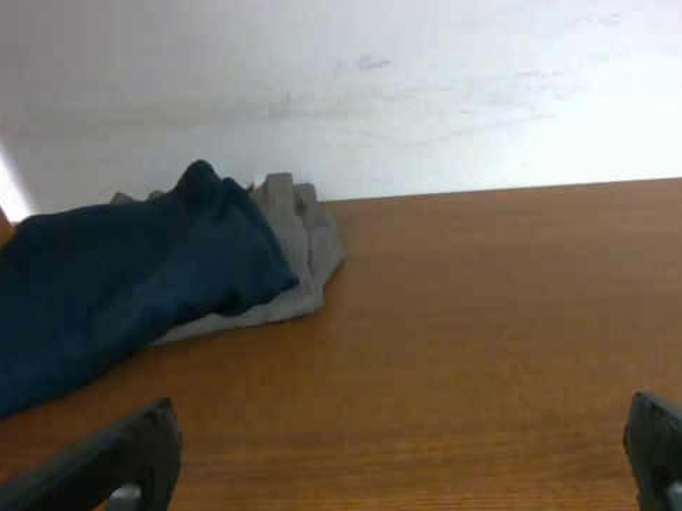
- Identify whether the blue cloth at [107, 271] is left or right of the gripper in the image.
(A) left (B) right
- A
- Work out how far the blue cloth at [107, 271] is from the camera's viewpoint.
(A) 7.6 inches (B) 15.8 inches (C) 3.7 inches (D) 32.7 inches
- B
